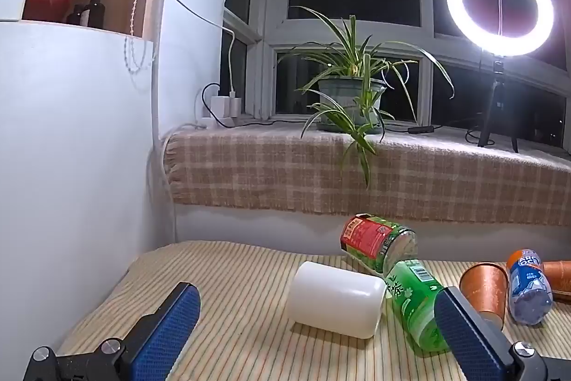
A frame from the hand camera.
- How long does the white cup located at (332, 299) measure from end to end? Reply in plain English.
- 97 millimetres end to end.
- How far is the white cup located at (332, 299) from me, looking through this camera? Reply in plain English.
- 282 millimetres.
